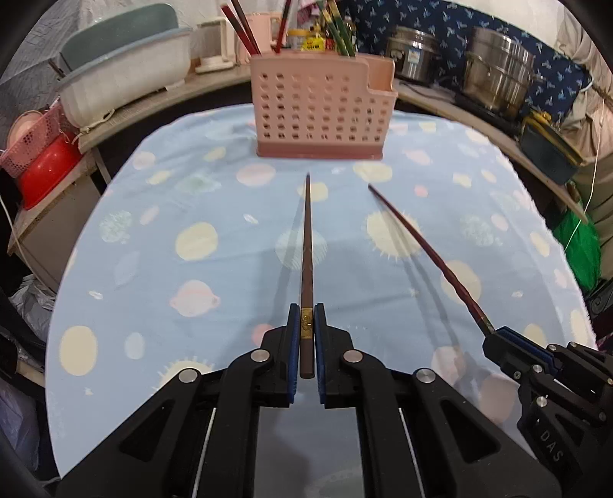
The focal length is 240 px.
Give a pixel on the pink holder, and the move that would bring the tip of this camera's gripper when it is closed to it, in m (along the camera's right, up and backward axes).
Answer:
(314, 114), offset (0.010, 0.201, -0.129)

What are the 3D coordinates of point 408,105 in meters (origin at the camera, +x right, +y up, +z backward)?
(0.320, 0.451, -0.594)

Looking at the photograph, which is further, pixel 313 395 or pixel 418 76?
pixel 418 76

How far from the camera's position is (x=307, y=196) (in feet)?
0.840

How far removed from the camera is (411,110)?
0.606m

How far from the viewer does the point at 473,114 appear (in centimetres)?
58.4

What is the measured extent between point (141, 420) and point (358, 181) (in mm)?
293

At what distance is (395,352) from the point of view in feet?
0.512

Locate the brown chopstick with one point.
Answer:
(306, 249)

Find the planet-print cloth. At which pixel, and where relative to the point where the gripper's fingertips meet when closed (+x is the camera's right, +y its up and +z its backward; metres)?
(215,245), offset (-0.087, 0.038, -0.082)

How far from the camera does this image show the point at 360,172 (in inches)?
11.41

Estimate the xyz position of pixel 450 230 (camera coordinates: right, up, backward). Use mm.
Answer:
(165, 21, -235)

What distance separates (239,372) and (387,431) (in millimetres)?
45

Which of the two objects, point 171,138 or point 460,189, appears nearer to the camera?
point 460,189

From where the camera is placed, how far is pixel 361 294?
0.187 m

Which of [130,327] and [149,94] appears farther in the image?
[149,94]

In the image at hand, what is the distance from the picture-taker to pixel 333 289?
19.0 centimetres

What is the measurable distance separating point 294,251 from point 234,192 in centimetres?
11.0

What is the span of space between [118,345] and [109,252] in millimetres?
116

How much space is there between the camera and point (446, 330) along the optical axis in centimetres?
16.5
